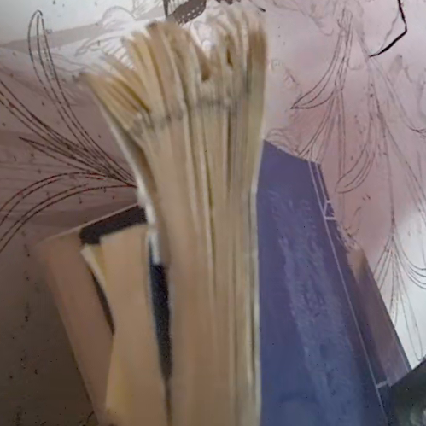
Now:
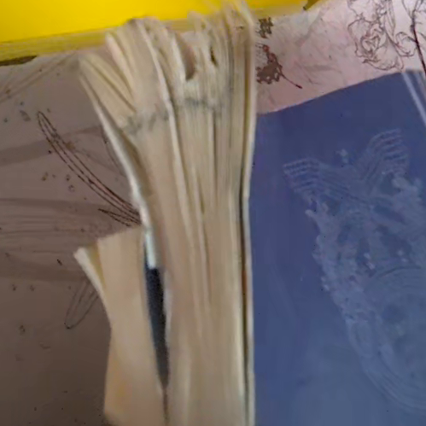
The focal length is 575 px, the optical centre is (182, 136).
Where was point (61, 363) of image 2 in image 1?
out of view
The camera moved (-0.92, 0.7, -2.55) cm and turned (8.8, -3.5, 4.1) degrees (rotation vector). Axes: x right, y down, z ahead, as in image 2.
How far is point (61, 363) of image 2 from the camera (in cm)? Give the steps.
Match in image 1: out of view, so can't triangulate
Depth by eye ≈ 18.0 cm
